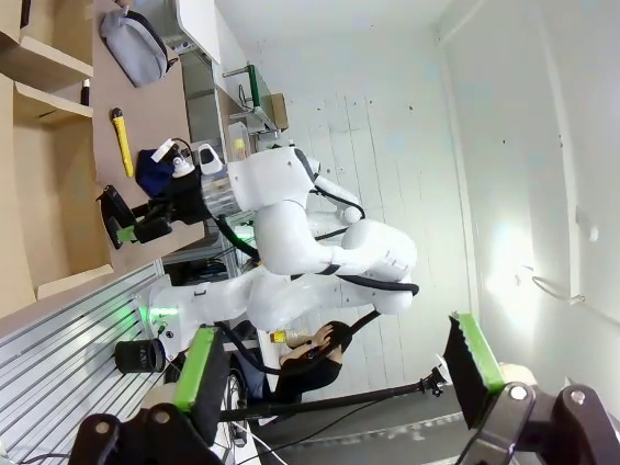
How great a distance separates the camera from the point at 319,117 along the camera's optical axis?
3559 mm

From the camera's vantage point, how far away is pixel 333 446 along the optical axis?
10.101ft

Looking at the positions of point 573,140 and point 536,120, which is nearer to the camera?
point 573,140

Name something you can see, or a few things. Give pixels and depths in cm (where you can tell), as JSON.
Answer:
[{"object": "grey-blue pouch", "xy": [135, 47], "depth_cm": 73.4}, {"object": "black marker pen", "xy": [85, 94]}]

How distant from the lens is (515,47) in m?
2.290

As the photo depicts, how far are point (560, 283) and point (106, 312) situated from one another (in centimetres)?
258.1

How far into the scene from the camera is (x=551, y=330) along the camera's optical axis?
2.391 m

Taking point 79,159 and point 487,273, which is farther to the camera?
point 487,273

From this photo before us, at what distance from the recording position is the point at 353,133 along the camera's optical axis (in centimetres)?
357.3

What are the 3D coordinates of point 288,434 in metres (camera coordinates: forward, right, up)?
(3.253, -0.202, -1.815)

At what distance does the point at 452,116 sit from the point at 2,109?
3.776 meters

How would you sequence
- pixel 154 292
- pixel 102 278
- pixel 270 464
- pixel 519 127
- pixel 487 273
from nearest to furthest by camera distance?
pixel 102 278
pixel 154 292
pixel 519 127
pixel 270 464
pixel 487 273

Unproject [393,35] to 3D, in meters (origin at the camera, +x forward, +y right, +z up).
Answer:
(3.473, 0.802, 1.908)

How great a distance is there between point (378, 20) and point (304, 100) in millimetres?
1024

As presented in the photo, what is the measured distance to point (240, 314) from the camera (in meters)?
1.041

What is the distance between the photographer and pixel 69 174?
20.63 inches

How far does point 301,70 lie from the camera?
351.5 centimetres

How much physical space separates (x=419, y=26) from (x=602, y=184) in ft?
8.188
